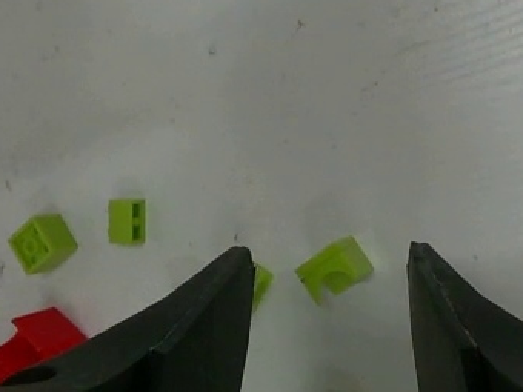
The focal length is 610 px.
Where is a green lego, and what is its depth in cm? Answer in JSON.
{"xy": [42, 243], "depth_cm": 22.0}
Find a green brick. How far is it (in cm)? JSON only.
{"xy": [339, 266], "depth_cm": 18.1}
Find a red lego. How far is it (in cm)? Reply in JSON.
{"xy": [45, 335], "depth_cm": 21.4}
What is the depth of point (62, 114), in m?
0.228
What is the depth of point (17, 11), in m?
0.234
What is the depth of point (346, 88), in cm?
19.0
